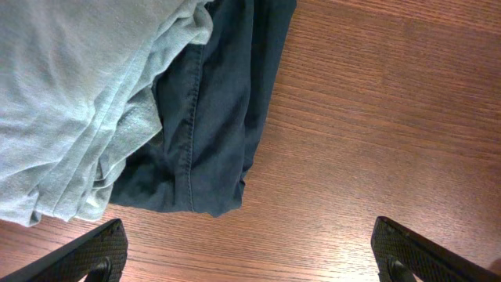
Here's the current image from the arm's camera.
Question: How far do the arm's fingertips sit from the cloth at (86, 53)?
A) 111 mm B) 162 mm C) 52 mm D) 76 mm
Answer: A) 111 mm

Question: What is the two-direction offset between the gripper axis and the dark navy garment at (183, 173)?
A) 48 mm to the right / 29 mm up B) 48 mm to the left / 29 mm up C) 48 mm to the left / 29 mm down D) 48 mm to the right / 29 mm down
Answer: C) 48 mm to the left / 29 mm down

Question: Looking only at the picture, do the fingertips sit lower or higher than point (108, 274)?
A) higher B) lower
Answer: A) higher

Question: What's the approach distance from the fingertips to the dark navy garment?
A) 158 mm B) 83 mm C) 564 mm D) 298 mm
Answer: B) 83 mm

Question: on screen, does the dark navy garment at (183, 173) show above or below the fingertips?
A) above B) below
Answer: A) above

